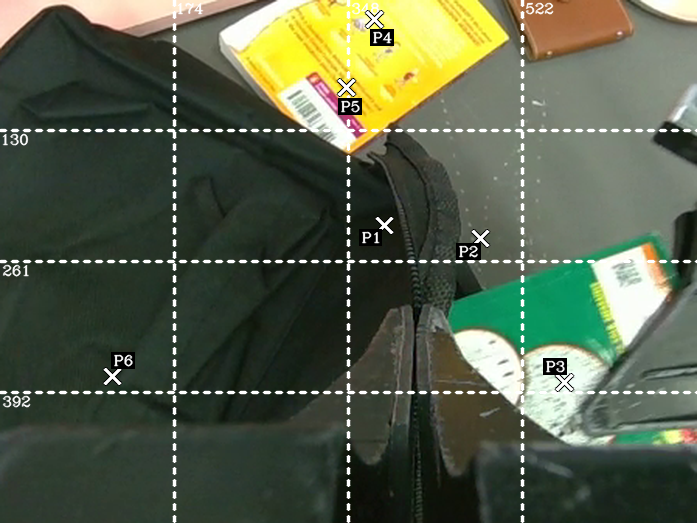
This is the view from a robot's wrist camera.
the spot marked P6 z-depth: 374 mm
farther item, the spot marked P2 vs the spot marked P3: the spot marked P2
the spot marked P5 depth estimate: 463 mm
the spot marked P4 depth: 478 mm
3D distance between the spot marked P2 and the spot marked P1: 99 mm
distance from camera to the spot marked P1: 402 mm
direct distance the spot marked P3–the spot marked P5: 289 mm
